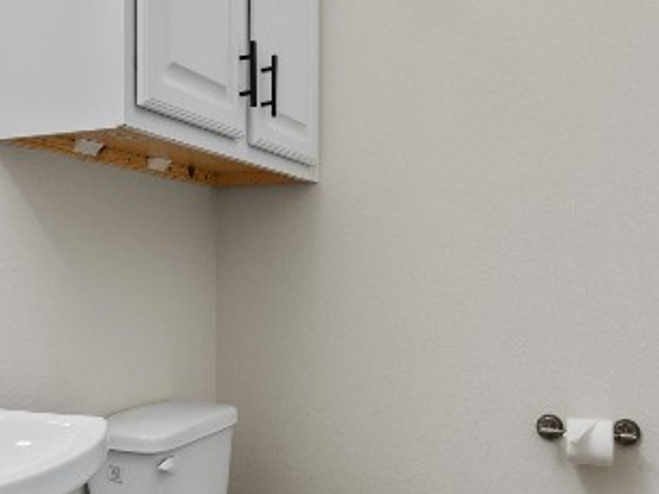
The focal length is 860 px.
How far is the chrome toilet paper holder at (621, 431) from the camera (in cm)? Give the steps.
Endpoints: (534, 427), (642, 435)
Physical size ≈ 24.3 cm
Size in pixels = √((642 - 534)² + (435 - 427)²) = 108 px
Depth = focal length · physical size / size in pixels = 860 · 24.3 / 108 = 193.5 cm
